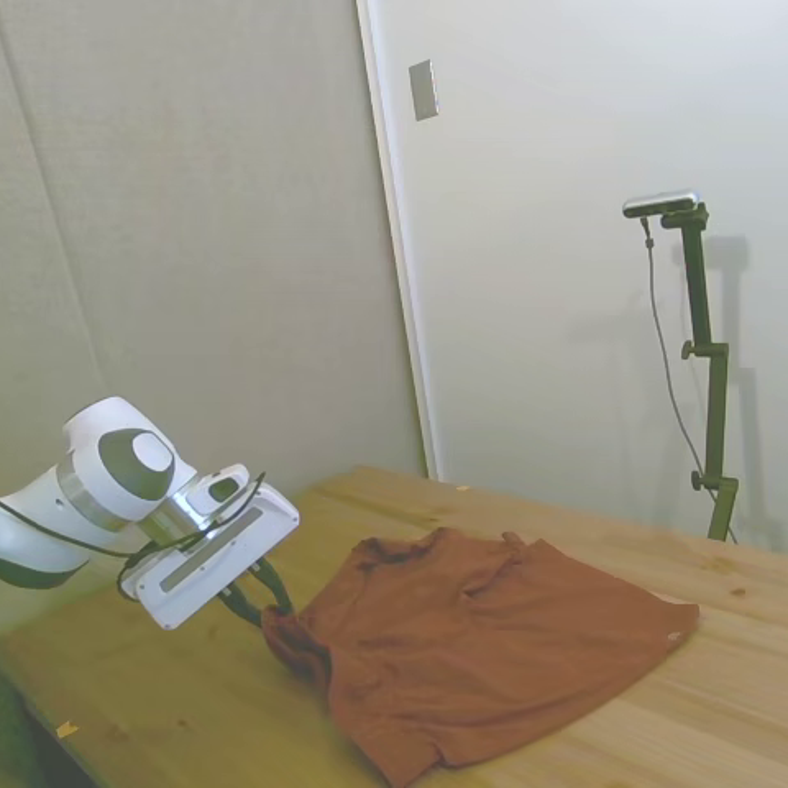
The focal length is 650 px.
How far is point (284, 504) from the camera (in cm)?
78.4
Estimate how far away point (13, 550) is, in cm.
61.7
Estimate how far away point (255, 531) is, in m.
0.778
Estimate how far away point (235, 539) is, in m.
0.773
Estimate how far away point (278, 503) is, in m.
0.780
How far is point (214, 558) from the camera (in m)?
0.768
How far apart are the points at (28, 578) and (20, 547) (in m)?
0.035
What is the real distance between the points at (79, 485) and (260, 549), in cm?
22.5
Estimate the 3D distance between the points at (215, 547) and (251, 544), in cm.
4.1
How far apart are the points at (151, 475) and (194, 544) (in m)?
0.132
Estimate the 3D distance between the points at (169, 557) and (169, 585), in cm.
3.4
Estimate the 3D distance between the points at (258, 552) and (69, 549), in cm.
20.6
